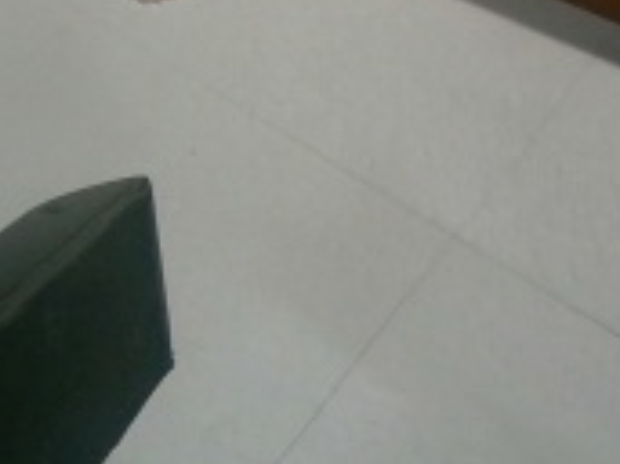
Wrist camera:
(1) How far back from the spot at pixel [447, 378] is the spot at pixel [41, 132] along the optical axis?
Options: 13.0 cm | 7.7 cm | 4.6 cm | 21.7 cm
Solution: 7.7 cm
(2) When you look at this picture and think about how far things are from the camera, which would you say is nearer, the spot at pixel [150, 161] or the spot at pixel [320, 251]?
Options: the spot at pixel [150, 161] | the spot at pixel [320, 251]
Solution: the spot at pixel [320, 251]
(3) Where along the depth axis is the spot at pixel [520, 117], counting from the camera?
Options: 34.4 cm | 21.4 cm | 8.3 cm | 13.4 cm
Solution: 21.4 cm
